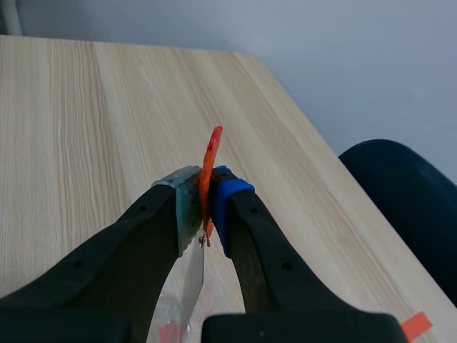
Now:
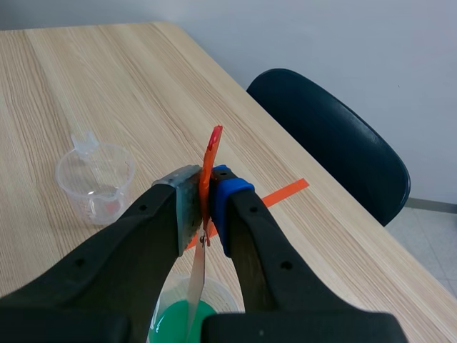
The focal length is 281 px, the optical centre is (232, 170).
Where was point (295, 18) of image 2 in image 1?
[402, 79]
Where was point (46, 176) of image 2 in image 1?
hidden
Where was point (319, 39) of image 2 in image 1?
[423, 106]
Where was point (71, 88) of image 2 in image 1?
[133, 126]
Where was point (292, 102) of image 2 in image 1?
[402, 191]
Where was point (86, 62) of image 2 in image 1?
[155, 93]
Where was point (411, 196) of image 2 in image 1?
out of view
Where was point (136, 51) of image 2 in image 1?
[214, 86]
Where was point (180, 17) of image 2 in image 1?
[266, 54]
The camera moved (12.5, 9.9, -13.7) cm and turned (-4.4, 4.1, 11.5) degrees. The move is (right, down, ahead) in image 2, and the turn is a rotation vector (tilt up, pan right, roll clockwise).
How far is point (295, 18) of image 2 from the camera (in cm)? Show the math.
In image 1: (402, 79)
Lens distortion: small
Corrected for the turn = (402, 79) rotated by (4.4, -4.1, -11.5) degrees = (357, 28)
Disparity in x = 357 - 295 = 62 px
Pixels from centre = 357 - 232 = 125 px
Depth = (focal length * move right - pixels from centre * move ahead) / disparity = (281 * 12.5 - 125 * (-13.7)) / 62 = (3512.5 - (-1712.5)) / 62 = 5225 / 62 = 84.3 cm
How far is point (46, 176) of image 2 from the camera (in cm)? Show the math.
In image 1: hidden, so can't triangulate
Depth by eye: about 42.5 cm
